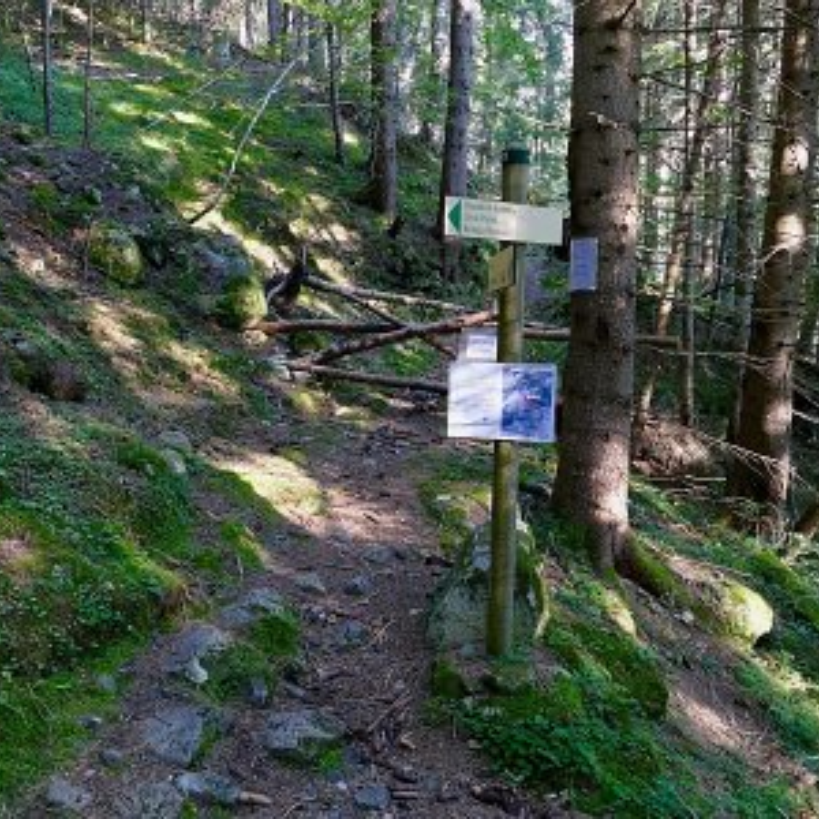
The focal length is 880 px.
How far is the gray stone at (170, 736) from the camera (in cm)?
377.4
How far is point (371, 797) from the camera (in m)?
3.75
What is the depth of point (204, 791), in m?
3.53
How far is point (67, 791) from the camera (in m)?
3.24
